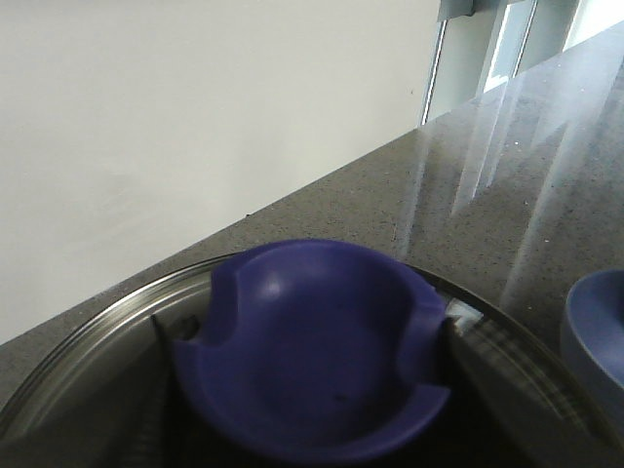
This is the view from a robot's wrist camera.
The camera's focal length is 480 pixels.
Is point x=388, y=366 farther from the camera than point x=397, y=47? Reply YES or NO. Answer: NO
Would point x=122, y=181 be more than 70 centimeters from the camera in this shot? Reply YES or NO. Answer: NO
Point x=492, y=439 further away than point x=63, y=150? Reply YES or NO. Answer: NO
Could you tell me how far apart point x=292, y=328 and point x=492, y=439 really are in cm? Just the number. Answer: 4.8
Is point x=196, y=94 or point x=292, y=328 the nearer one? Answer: point x=292, y=328
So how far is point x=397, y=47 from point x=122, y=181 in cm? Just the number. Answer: 37.8
